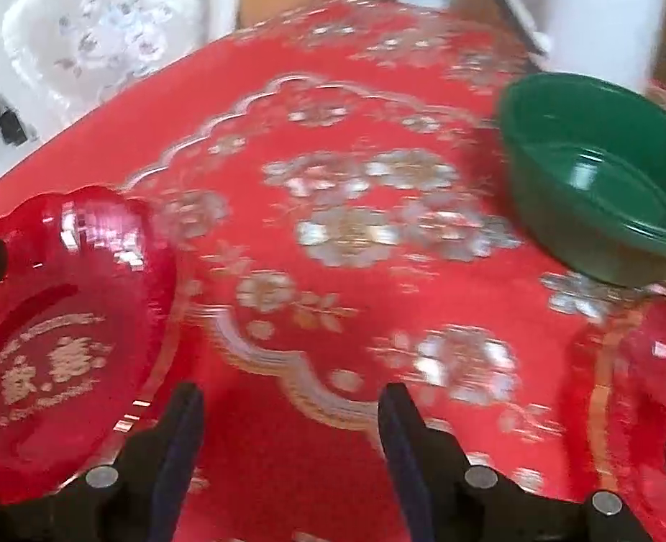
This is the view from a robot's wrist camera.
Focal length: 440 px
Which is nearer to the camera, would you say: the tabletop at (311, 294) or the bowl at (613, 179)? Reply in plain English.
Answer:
The tabletop is nearer the lens.
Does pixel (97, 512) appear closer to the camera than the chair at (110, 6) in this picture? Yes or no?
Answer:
yes
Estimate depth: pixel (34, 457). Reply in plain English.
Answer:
It's roughly 17.0 cm from the lens.
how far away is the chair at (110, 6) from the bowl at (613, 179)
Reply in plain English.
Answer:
Approximately 77.0 cm.
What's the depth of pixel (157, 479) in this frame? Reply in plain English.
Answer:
The camera is 7.6 cm from pixel (157, 479).
